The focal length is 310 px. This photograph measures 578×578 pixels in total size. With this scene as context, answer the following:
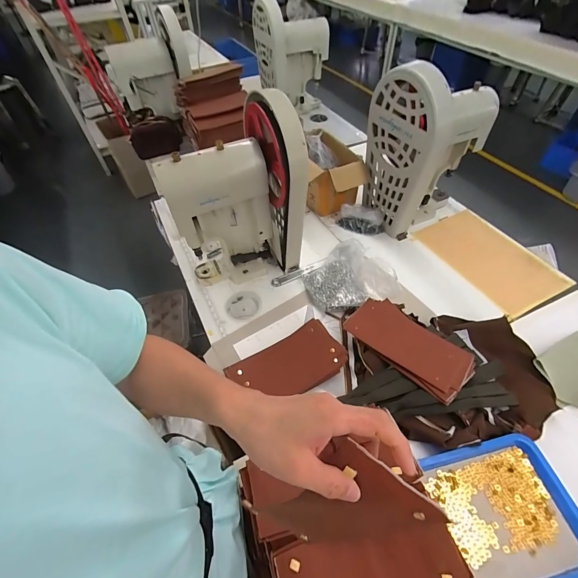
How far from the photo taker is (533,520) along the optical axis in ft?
1.786

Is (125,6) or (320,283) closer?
(320,283)

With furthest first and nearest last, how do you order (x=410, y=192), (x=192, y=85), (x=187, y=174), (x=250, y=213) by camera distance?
(x=192, y=85) > (x=410, y=192) > (x=250, y=213) > (x=187, y=174)

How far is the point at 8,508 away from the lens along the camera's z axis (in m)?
0.178

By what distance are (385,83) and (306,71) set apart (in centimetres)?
83.8

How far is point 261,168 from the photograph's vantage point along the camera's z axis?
73.7 centimetres

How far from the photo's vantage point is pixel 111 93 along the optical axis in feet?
7.180

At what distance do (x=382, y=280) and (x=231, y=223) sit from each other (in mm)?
433

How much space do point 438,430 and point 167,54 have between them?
1570mm

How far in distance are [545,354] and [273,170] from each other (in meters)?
0.762

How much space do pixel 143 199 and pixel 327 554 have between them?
2.469m

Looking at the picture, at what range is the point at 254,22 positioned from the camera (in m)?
1.311

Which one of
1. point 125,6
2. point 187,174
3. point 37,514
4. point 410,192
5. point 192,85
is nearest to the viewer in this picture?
point 37,514

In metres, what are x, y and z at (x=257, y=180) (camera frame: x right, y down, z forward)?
(-0.074, -0.257, 0.736)

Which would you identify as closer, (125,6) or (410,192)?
(410,192)

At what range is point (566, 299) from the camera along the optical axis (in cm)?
83.7

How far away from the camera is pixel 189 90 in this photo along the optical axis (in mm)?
1178

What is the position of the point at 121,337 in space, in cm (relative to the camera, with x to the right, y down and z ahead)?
(-18.3, 5.3, 33.9)

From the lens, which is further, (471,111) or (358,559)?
(471,111)

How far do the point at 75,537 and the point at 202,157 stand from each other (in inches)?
26.95

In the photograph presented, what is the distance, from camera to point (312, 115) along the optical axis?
1590mm

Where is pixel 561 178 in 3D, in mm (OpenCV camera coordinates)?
(1848, -748, 2103)

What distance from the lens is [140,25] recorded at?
6.779ft
